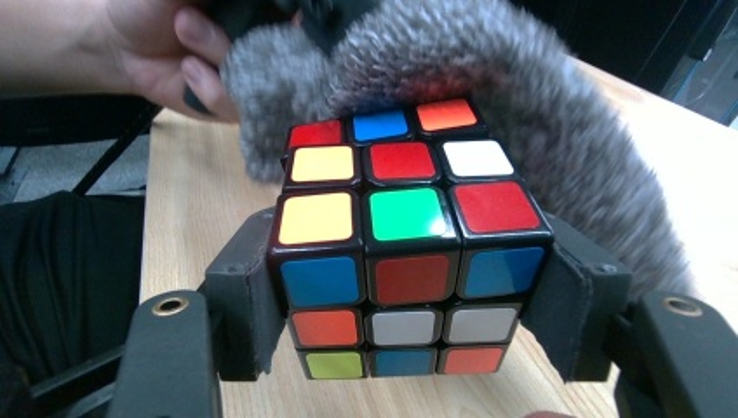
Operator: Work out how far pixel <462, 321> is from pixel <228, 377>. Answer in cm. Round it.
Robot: approximately 5 cm
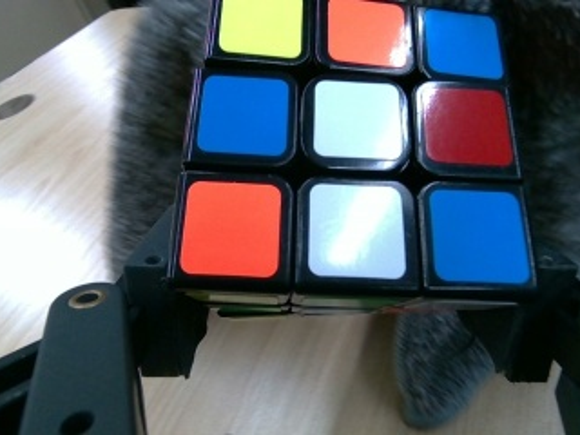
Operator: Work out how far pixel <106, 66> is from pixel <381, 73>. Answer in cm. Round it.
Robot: approximately 45 cm
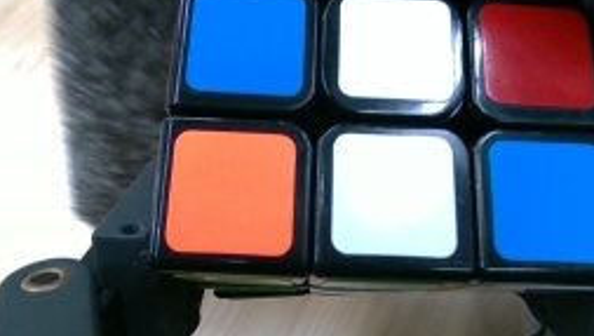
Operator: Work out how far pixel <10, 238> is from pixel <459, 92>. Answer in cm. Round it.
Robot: approximately 21 cm
